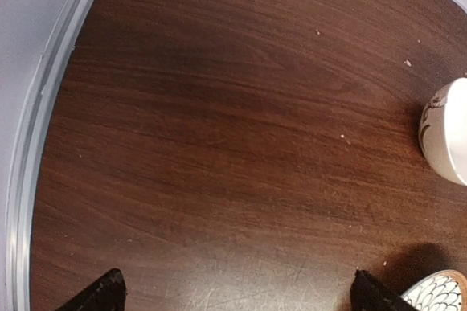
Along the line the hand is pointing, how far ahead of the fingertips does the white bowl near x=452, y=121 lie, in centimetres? Something like 18.7 centimetres.
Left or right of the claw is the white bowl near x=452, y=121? right
